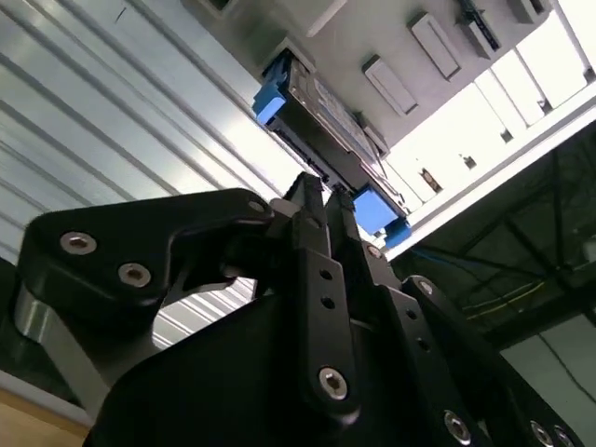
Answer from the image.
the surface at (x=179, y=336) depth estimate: 50.6 cm
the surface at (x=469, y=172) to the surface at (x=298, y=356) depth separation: 30.7 cm
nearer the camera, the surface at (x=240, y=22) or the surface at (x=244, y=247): the surface at (x=244, y=247)
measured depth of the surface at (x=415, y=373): 7.4 cm
